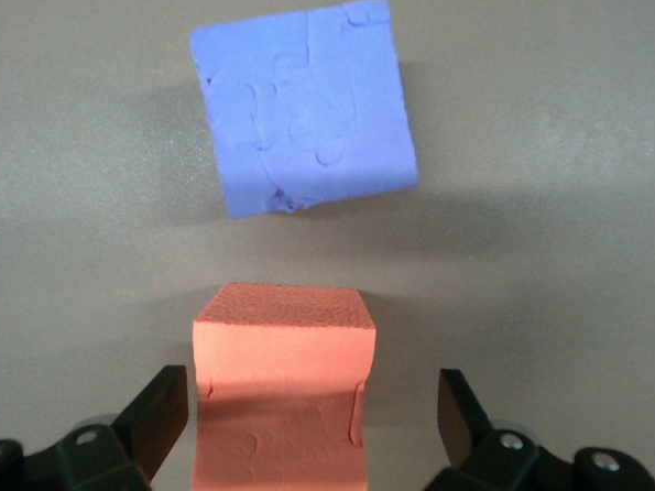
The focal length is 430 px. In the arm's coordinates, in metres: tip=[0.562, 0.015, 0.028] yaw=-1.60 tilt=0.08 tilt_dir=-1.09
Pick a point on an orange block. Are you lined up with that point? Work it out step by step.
Orange block: at (284, 352)
Where the gripper would land: (313, 392)
Offset right in the image ≈ -0.009 m
Offset up in the image ≈ 0.025 m
Image right, in the arm's axes = (cos(yaw), sin(yaw)) = (cos(-1.60), sin(-1.60)) = (-0.029, -1.000)
Image up, in the arm's axes = (-sin(yaw), cos(yaw)) = (1.000, -0.029)
Move = offset right × image right + offset up × image up = -0.009 × (-0.029, -1.000) + 0.025 × (1.000, -0.029) = (0.025, 0.008) m
New position = tip + move = (0.562, 0.015) + (0.025, 0.008) = (0.587, 0.023) m
Length of the move = √(0.025² + 0.008²) = 0.026 m
Lined up (within 0.02 m)? 0.026 ≥ 0.02, so no
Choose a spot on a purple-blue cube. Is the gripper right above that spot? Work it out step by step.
Purple-blue cube: at (301, 86)
Where the gripper would land: (313, 392)
Offset right in the image ≈ -0.002 m
Offset up in the image ≈ 0.108 m
Image right, in the arm's axes = (cos(yaw), sin(yaw)) = (cos(-1.60), sin(-1.60)) = (-0.029, -1.000)
Image up, in the arm's axes = (-sin(yaw), cos(yaw)) = (1.000, -0.029)
Move = offset right × image right + offset up × image up = -0.002 × (-0.029, -1.000) + 0.108 × (1.000, -0.029) = (0.108, -0.001) m
New position = tip + move = (0.562, 0.015) + (0.108, -0.001) = (0.670, 0.014) m
Length of the move = √(0.108² + (-0.001)²) = 0.108 m
Lined up (within 0.02 m)? 0.108 ≥ 0.02, so no
